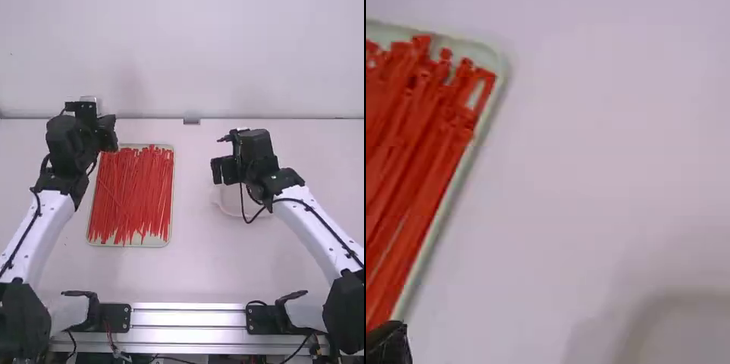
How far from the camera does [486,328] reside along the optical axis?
0.30 meters

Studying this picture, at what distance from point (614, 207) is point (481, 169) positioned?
0.11m

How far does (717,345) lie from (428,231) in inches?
8.62

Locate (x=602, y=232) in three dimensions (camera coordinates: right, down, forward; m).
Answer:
(0.040, 0.037, 0.306)

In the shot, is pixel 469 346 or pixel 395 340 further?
pixel 469 346

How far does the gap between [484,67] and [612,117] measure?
0.12m

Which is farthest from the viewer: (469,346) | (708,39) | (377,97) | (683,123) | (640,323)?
(377,97)

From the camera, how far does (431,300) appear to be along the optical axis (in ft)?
1.04

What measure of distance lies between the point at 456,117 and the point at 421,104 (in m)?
0.03

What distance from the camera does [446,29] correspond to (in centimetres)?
40.8

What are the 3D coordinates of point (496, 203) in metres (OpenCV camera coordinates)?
(-0.038, 0.017, 0.333)

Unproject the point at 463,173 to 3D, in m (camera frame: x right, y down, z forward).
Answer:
(-0.065, -0.006, 0.349)

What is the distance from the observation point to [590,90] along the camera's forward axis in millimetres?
350

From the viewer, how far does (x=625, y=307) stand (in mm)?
283

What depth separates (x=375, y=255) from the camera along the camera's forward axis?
335 mm

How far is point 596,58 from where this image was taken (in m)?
0.36

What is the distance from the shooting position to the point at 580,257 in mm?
303

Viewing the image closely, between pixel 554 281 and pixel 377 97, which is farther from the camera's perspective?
pixel 377 97

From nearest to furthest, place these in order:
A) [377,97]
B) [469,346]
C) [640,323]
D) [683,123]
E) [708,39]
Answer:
[640,323], [469,346], [683,123], [708,39], [377,97]

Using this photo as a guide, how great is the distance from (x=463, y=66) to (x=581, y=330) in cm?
23.8

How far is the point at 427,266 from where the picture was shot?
0.33 metres

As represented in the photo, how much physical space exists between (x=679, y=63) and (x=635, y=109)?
5.7cm
